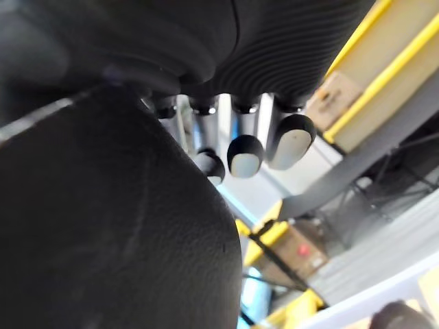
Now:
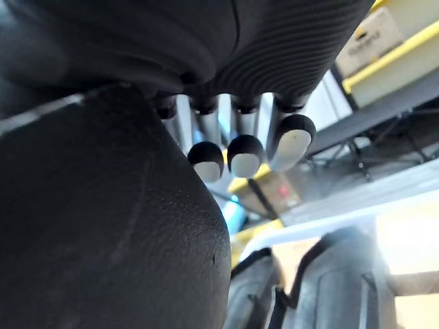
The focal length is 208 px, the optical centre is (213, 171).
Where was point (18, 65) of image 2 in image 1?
on the gripper
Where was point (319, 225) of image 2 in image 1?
[358, 296]
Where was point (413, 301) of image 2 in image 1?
out of view
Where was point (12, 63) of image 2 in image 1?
on the gripper
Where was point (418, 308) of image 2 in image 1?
out of view
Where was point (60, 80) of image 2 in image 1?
on the gripper
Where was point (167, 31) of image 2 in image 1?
on the gripper
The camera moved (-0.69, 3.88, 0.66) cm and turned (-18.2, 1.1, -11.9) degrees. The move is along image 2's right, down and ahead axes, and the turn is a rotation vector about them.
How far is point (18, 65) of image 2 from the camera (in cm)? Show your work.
Same point in image 1: it moves with the camera, so can't triangulate
Estimated depth ≈ 4.6 cm
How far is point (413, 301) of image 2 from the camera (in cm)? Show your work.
Same point in image 1: out of view, so can't triangulate
Estimated depth ≈ 23.8 cm
